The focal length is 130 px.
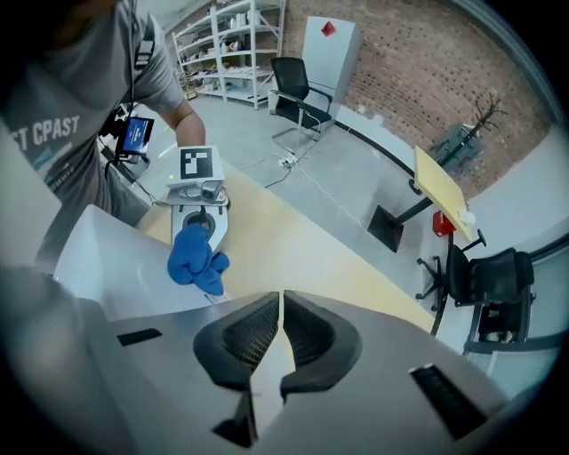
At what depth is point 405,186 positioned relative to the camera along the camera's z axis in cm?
154.9

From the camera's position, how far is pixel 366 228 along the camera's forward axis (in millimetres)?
1244

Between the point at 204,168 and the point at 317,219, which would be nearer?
the point at 204,168

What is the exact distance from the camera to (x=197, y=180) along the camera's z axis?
19.1 centimetres

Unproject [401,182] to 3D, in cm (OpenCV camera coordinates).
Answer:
(177.1, -62.7, 156.7)

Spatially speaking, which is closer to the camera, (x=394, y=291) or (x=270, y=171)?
(x=394, y=291)

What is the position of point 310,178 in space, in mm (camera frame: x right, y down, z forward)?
(319, -520, 1438)

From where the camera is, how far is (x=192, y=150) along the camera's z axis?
0.184 meters

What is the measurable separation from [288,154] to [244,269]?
1.610 m

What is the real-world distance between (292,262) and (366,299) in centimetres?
23.5

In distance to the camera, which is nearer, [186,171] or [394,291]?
[186,171]

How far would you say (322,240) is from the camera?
362 mm

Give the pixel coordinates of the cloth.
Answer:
(196, 259)

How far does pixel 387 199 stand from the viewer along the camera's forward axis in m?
1.412

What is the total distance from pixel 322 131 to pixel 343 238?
1668 mm

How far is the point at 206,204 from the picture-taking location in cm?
20.9

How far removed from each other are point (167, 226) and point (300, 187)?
1.230m

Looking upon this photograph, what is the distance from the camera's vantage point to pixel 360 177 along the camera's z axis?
1.510m
